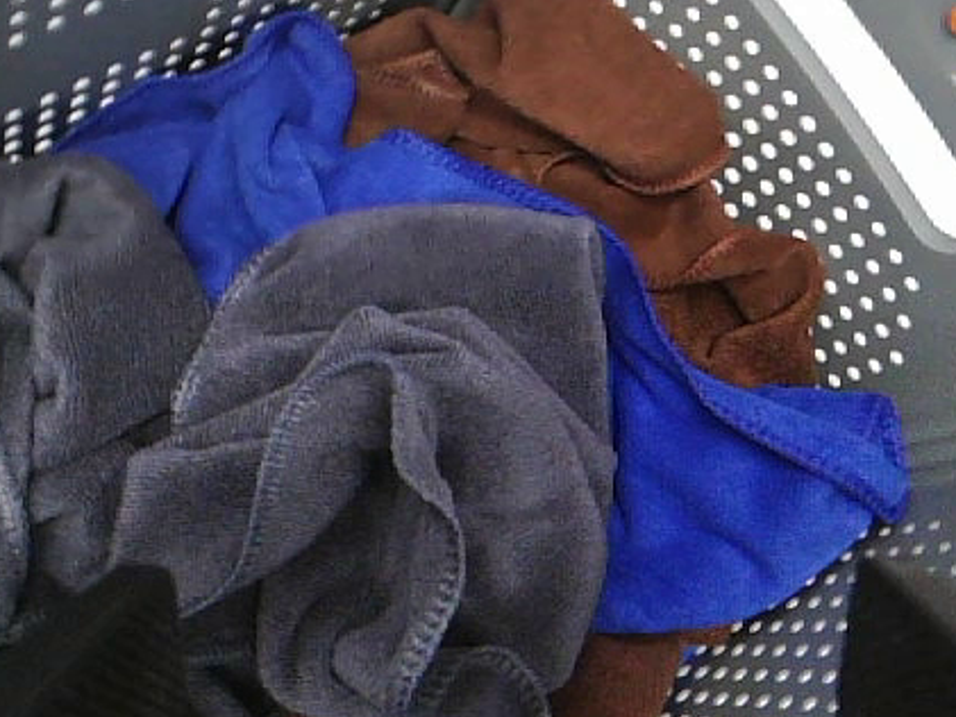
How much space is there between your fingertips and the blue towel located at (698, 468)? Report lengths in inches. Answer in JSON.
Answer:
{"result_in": 9.7}
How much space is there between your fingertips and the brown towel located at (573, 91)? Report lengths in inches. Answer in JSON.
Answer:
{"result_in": 11.0}
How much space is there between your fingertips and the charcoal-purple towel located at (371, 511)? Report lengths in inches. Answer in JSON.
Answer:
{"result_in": 6.8}
